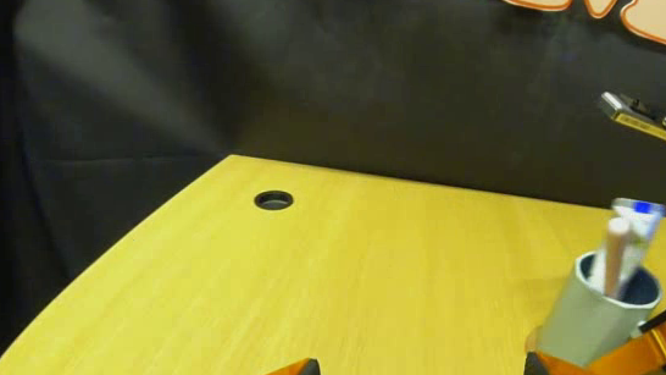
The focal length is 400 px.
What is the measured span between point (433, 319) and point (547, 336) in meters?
0.109

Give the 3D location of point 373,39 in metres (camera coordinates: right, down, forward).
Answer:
(0.048, -0.236, 0.514)

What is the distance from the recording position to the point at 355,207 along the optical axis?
0.545 meters

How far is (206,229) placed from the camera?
1.551ft

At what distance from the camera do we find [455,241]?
0.476 m

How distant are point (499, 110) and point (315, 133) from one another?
0.287 m

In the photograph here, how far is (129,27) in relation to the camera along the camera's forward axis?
0.517 meters

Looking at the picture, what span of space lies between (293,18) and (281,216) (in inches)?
12.36

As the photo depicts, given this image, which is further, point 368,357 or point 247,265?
point 247,265

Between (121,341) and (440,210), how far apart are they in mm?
454

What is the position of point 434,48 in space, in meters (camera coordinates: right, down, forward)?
(0.134, -0.224, 0.505)

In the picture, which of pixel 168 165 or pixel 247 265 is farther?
pixel 168 165

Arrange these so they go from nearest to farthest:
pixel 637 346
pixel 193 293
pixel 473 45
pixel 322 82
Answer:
1. pixel 637 346
2. pixel 193 293
3. pixel 473 45
4. pixel 322 82

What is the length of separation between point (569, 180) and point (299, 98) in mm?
466

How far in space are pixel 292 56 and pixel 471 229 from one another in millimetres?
381

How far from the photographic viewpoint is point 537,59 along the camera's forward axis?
18.94 inches

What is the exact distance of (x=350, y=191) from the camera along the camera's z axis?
59.0 centimetres

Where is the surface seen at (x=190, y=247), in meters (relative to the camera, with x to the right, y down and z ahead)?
(-0.170, 0.076, 0.435)

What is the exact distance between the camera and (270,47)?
0.543m

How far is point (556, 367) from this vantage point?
0.369ft

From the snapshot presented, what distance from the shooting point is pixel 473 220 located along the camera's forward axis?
20.70 inches

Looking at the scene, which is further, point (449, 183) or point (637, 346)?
point (449, 183)

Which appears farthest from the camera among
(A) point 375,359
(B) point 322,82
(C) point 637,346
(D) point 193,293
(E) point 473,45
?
(B) point 322,82
